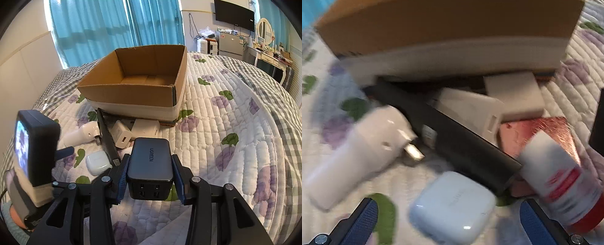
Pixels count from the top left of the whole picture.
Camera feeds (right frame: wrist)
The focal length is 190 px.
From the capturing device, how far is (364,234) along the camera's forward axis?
76mm

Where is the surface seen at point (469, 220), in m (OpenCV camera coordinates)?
(0.010, 0.058, 0.101)

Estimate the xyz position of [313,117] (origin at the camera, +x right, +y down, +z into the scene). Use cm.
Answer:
(-15.8, -1.1, 17.2)

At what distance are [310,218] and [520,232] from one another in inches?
6.27

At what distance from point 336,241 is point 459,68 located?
6.03 inches

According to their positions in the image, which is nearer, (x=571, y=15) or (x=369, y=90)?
(x=571, y=15)

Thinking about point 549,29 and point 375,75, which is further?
point 375,75

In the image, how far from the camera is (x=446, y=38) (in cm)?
13.2

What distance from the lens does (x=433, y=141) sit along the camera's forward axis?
136 mm

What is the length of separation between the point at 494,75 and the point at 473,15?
0.228 feet

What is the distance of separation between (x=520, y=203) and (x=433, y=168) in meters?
0.07

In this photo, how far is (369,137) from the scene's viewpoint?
127 millimetres

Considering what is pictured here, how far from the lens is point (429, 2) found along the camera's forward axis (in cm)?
10.6

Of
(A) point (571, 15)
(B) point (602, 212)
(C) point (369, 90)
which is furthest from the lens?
(C) point (369, 90)

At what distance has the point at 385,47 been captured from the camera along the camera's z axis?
0.13m

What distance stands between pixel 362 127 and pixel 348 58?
62mm

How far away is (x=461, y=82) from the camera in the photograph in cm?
18.1

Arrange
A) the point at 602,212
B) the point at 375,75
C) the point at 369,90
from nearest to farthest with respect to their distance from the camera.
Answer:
the point at 602,212
the point at 375,75
the point at 369,90

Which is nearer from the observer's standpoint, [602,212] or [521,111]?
[602,212]

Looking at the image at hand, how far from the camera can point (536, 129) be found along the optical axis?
157 millimetres

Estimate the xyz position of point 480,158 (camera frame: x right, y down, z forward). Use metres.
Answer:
(0.018, 0.023, 0.121)

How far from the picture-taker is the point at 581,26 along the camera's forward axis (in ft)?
0.71

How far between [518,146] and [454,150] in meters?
0.06
